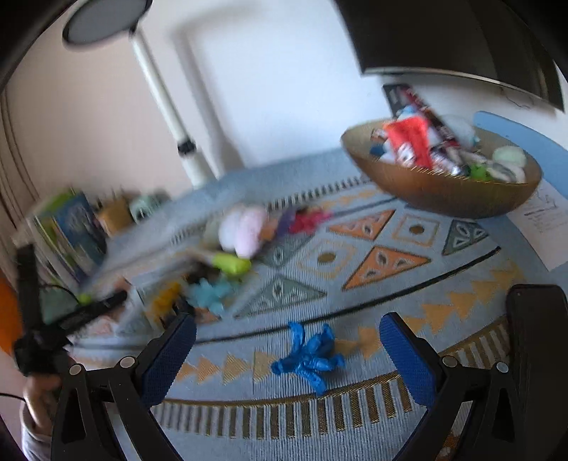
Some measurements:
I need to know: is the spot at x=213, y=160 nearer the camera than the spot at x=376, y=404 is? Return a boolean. false
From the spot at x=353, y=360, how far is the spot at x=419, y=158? 20.5 centimeters
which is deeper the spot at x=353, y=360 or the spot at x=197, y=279 the spot at x=197, y=279
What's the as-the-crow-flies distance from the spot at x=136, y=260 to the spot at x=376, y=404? 46.0 centimeters
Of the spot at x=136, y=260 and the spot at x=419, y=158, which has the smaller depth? the spot at x=419, y=158
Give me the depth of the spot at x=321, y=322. 16.6 centimeters
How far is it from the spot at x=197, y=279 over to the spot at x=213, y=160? 31.3 centimeters
